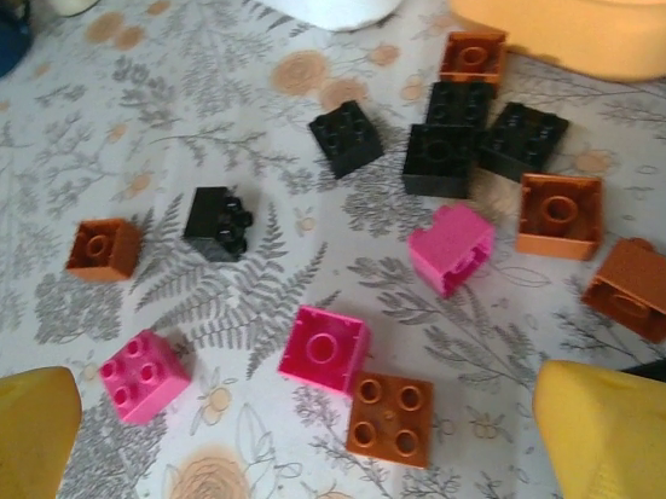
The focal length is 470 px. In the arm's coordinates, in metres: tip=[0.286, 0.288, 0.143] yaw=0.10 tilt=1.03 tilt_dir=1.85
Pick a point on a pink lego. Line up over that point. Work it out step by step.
Pink lego: pixel (324, 348)
Spot straight below the gripper: (386, 443)
Offset right in the image ≈ -0.023 m
Offset up in the image ≈ 0.039 m
Image right, in the arm's axes = (cos(yaw), sin(yaw)) = (cos(0.10), sin(0.10)) = (0.995, 0.100)
Image up, in the arm's axes = (-sin(yaw), cos(yaw)) = (-0.100, 0.995)
Move = offset right × image right + offset up × image up = -0.023 × (0.995, 0.100) + 0.039 × (-0.100, 0.995) = (-0.027, 0.037) m
Target = tip + move = (0.286, 0.288) + (-0.027, 0.037) = (0.259, 0.325) m
Length of the move = √((-0.027)² + 0.037²) = 0.046 m
Already lined up (within 0.02 m)? 0.046 ≥ 0.02, so no
